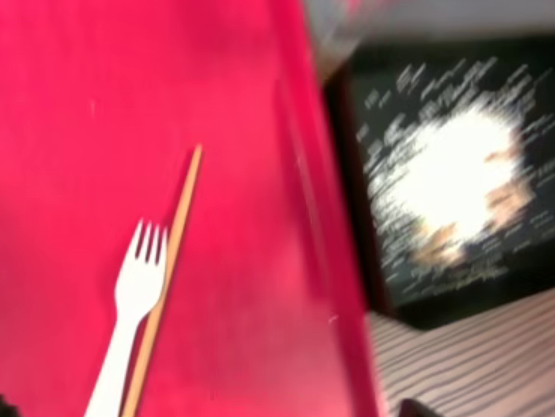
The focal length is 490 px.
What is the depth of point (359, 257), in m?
0.312
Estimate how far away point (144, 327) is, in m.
0.280
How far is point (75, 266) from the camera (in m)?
0.269
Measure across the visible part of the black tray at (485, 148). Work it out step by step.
True span ≈ 18.9 cm
Edges: (466, 42), (514, 298)
Apparent span = √((514 - 466)² + (298 - 42)²) = 260 px
